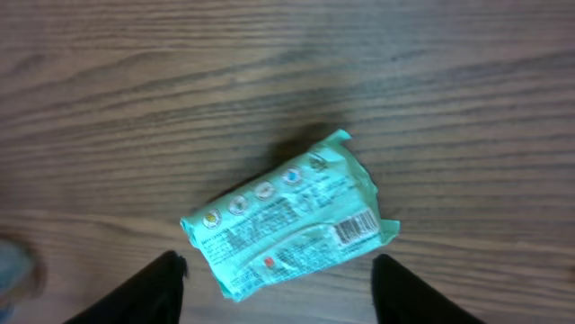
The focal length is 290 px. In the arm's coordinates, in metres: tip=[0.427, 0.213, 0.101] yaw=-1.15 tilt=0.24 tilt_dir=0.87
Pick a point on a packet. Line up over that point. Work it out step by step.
Packet: at (296, 223)
Spot straight below the gripper: (300, 189)
Error right in the image ≈ -0.001 m
Error up in the image ≈ -0.022 m
Image right, in the arm's axes = (cos(yaw), sin(yaw)) = (cos(-1.15), sin(-1.15)) = (0.408, -0.913)
Image up, in the arm's axes = (-sin(yaw), cos(yaw)) = (0.913, 0.408)
Move = error right × image right + error up × image up = -0.001 × (0.408, -0.913) + (-0.022) × (0.913, 0.408) = (-0.020, -0.008) m
Target = tip + move = (0.427, 0.213) + (-0.020, -0.008) = (0.407, 0.205) m
Length of the move = √((-0.020)² + (-0.008)²) = 0.022 m
Lined up before the move (within 0.02 m)? 0.022 ≥ 0.02, so no
